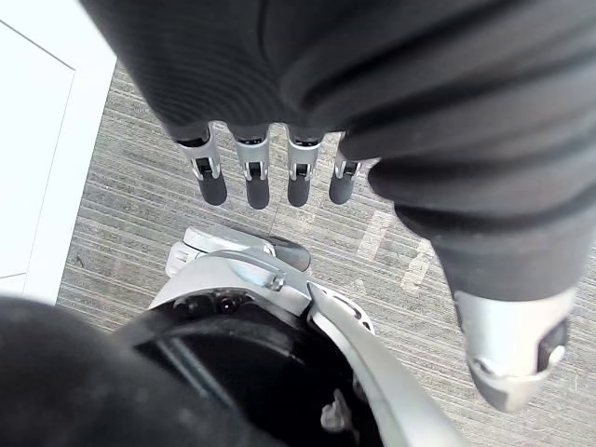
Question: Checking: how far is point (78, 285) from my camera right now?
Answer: approximately 699 mm

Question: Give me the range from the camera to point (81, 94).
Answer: approximately 591 mm

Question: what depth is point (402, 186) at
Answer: approximately 72 mm

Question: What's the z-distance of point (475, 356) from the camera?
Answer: approximately 91 mm

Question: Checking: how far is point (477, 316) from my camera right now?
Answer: approximately 82 mm

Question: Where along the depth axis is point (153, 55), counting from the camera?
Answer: approximately 68 mm

